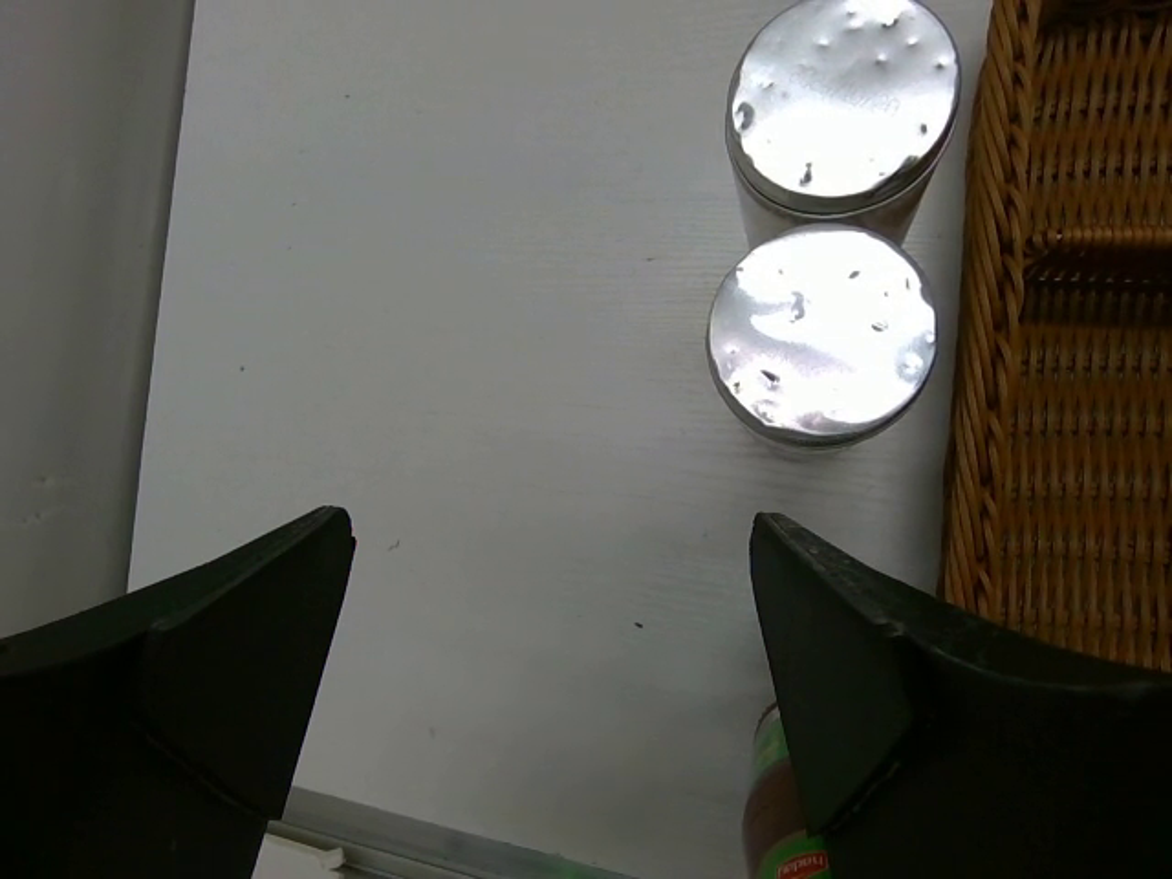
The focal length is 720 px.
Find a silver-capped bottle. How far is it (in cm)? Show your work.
Position in the image: (845, 96)
Opposite edges: (726, 122), (953, 122)
Size in the image = 953 - 726 = 227 px
Actual size ≈ 5.6 cm
Depth = focal length * actual size / size in the image = 720 * 5.6 / 227 = 17.8 cm
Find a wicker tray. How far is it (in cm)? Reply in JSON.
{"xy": [1059, 462], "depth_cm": 29.1}
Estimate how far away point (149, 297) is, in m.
0.466
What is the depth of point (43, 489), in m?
0.437
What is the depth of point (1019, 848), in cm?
6.3
